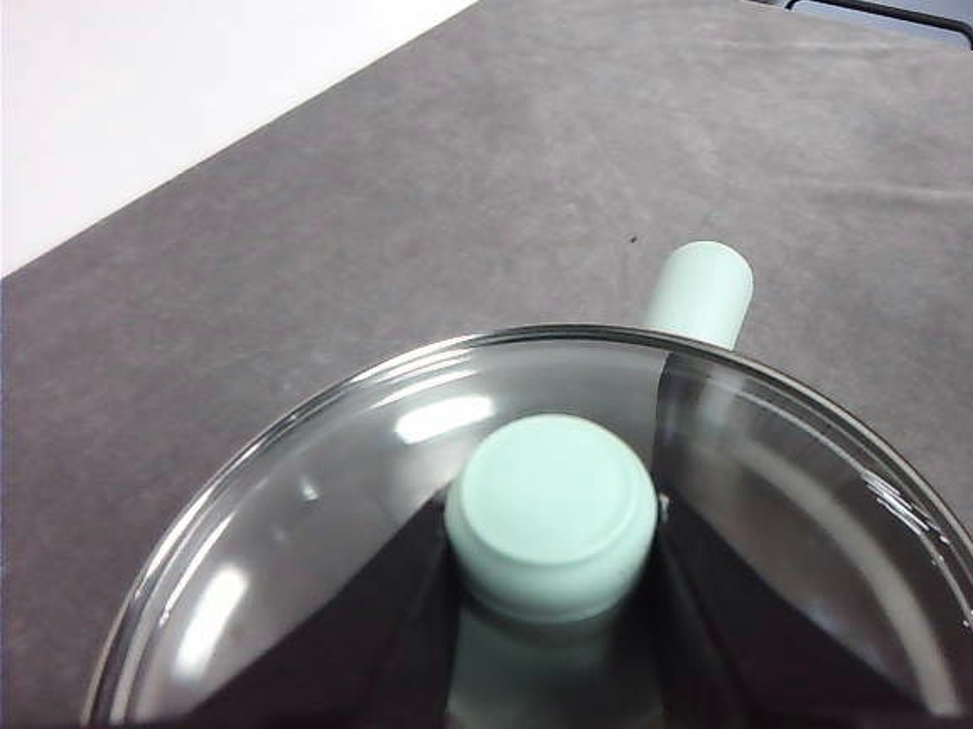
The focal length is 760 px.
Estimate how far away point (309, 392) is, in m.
0.37
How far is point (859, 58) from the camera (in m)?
0.63
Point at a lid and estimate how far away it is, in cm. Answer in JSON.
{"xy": [818, 505], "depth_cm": 17.1}
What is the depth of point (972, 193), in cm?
48.9
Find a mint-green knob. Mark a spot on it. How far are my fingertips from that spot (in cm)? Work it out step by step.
Where the fingertips would meet: at (558, 509), depth ≈ 12.3 cm
Mint-green knob: at (552, 500), depth ≈ 10.8 cm
Ahead = object depth − fingertip depth = 10.8 − 12.3 = -1.5 cm
Right of the fingertips ≈ -0.1 cm
Down from the fingertips ≈ -0.5 cm
Straight-line distance = √(ahead² + right² + down²) = √((-1.5)² + (-0.1)² + (-0.5)²) = 1.6 cm
